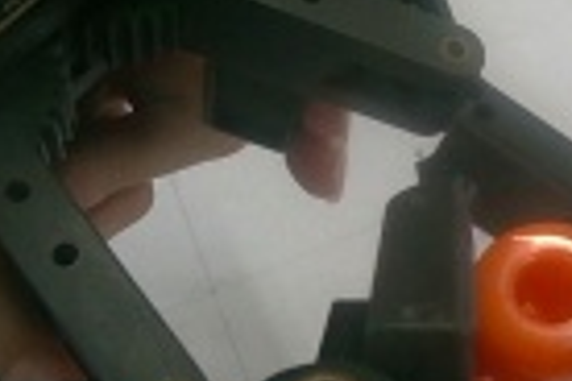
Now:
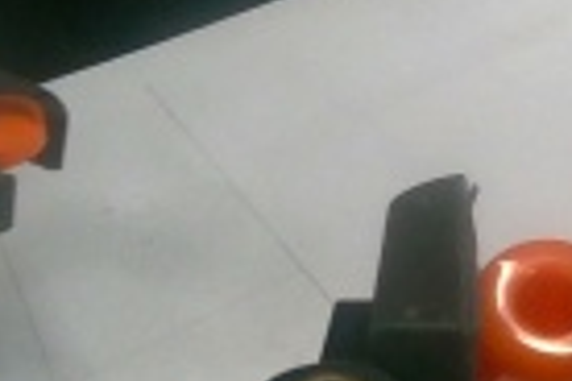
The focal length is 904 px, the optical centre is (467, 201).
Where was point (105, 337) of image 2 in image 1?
[261, 240]
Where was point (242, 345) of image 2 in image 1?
hidden
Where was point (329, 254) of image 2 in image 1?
hidden
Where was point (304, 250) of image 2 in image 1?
hidden
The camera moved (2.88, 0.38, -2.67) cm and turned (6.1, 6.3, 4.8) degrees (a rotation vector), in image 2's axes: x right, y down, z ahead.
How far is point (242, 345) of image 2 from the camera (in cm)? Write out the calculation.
Match in image 1: hidden, so can't triangulate
Depth by eye ≈ 30.5 cm
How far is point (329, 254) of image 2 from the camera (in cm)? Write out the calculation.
Match in image 1: hidden, so can't triangulate
Depth by eye ≈ 33.9 cm
